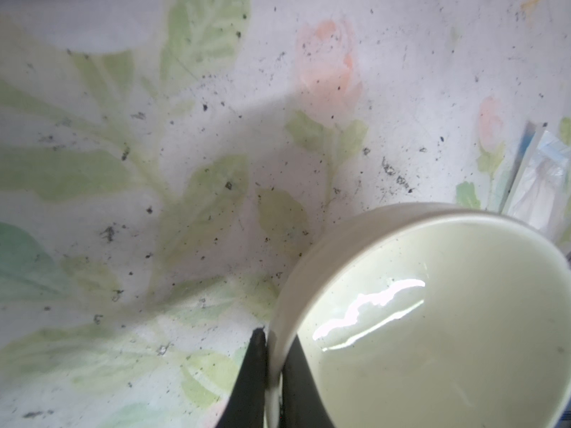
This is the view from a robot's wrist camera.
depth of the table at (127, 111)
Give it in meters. 0.090 metres
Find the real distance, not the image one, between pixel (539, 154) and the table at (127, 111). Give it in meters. 0.317 metres
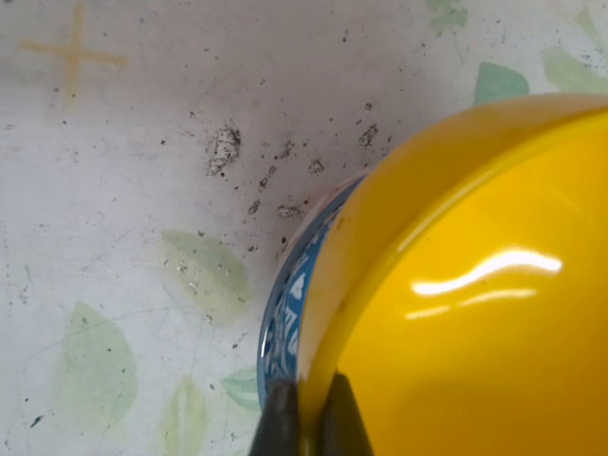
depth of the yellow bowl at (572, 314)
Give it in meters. 0.138 metres
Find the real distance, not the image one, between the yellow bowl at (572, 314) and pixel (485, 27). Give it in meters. 0.113 metres
